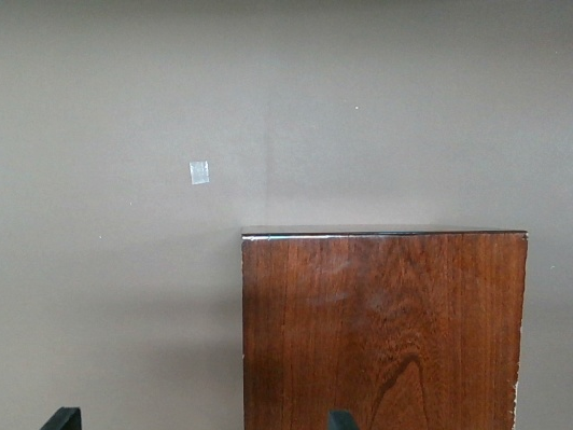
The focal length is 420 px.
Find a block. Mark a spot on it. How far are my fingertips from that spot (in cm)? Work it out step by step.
Where the fingertips would meet: at (205, 421), depth ≈ 16.4 cm
Block: at (390, 326), depth ≈ 38.2 cm
Ahead = object depth - fingertip depth = 38.2 - 16.4 = 21.8 cm
Right of the fingertips ≈ 15.6 cm
Down from the fingertips ≈ -0.5 cm
Distance = sqrt(ahead^2 + right^2 + down^2) = sqrt(21.8^2 + 15.6^2 + (-0.5)^2) = 26.8 cm
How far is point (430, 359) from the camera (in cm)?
38.5
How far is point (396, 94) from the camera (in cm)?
55.9
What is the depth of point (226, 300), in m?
0.59
